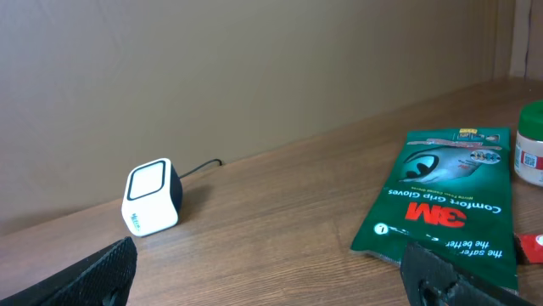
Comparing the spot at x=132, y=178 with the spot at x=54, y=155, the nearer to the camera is the spot at x=132, y=178.
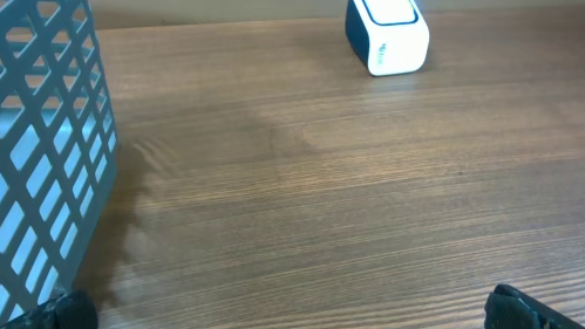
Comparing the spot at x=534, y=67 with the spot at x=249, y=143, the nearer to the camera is the spot at x=249, y=143.
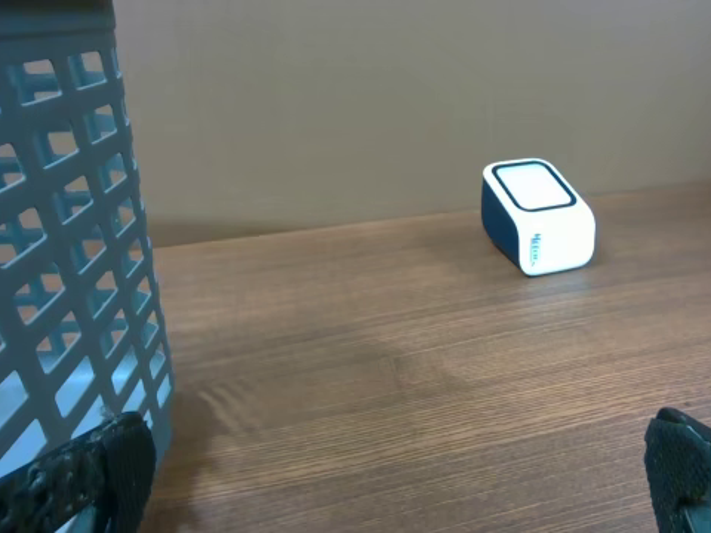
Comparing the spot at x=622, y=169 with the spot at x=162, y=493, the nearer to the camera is the spot at x=162, y=493.
